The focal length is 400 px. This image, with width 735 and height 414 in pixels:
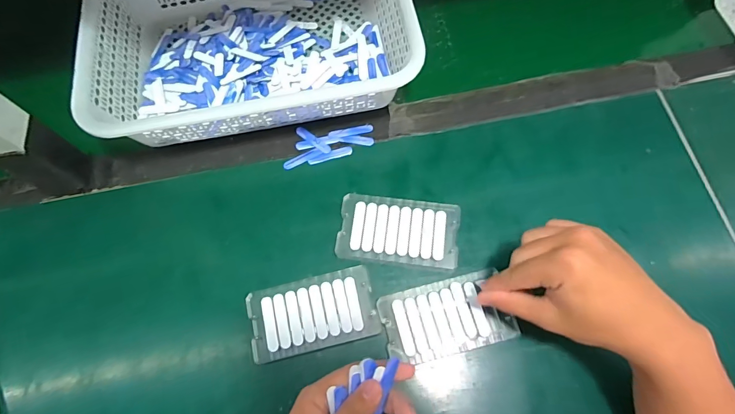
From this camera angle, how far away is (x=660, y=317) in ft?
0.912

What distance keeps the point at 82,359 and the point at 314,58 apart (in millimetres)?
410

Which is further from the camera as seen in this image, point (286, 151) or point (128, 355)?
point (286, 151)

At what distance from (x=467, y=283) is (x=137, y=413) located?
0.331m

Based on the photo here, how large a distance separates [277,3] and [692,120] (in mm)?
524

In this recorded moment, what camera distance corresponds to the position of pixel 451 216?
409 mm

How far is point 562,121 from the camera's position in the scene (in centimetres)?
46.0

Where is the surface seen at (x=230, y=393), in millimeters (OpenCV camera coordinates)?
(-126, 171, 358)

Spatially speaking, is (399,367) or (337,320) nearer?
(399,367)

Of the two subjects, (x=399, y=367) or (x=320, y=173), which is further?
(x=320, y=173)

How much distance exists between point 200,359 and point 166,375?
33 millimetres

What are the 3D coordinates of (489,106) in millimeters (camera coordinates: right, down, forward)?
(143, -118, 468)

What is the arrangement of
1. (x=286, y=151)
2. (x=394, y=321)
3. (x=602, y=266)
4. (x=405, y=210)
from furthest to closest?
(x=286, y=151)
(x=405, y=210)
(x=394, y=321)
(x=602, y=266)

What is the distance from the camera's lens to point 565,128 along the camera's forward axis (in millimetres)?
457

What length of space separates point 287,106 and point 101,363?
32.1 centimetres

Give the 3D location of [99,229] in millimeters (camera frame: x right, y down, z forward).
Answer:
(-294, 25, 429)

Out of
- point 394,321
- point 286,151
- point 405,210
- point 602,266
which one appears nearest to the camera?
point 602,266

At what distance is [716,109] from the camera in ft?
1.479

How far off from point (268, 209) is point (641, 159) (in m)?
0.413

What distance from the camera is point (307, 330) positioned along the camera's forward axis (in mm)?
374

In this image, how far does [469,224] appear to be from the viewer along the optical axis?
1.366 ft

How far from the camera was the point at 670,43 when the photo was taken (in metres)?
0.556

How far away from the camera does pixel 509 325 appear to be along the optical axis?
0.372m
